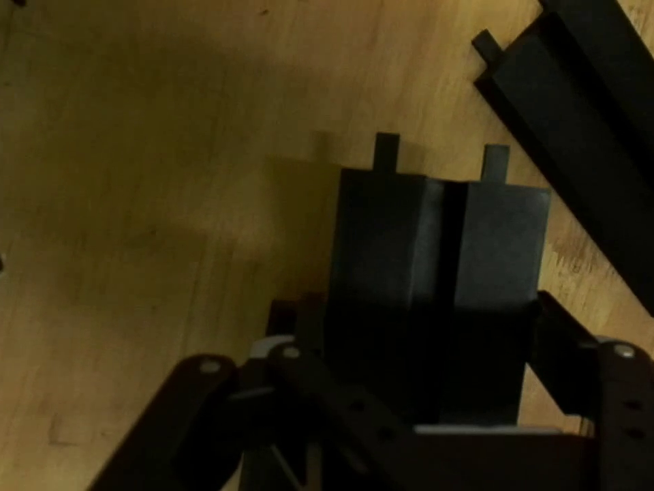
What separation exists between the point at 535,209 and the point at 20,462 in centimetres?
20.4

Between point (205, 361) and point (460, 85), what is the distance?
0.521 feet

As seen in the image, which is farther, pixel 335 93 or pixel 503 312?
pixel 335 93

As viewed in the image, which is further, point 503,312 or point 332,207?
point 332,207

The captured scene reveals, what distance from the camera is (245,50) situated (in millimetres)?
188

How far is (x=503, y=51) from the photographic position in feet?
0.690

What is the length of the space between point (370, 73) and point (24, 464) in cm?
19.9

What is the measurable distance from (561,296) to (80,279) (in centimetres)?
20.8

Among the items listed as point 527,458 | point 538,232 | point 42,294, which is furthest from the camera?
point 42,294

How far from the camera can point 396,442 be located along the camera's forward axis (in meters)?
0.084

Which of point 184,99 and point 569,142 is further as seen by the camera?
point 569,142

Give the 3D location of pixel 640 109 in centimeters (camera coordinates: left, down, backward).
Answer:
(-13.5, -5.9, -21.5)

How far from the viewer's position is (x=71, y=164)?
7.03 inches

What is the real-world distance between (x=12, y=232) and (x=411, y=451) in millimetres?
161

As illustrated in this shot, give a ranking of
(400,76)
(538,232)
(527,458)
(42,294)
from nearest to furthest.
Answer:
(527,458) → (538,232) → (42,294) → (400,76)

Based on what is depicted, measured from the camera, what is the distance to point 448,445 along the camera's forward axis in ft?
0.294

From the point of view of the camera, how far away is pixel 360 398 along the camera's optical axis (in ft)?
0.312

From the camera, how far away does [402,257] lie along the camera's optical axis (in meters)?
0.154

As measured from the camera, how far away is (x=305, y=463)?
0.104 m

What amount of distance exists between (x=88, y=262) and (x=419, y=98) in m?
0.144

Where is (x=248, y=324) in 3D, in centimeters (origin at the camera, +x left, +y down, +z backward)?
(3.2, 3.2, -20.1)

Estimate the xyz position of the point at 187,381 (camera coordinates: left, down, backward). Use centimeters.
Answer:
(3.0, 2.9, -10.7)

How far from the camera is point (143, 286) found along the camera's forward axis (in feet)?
0.623
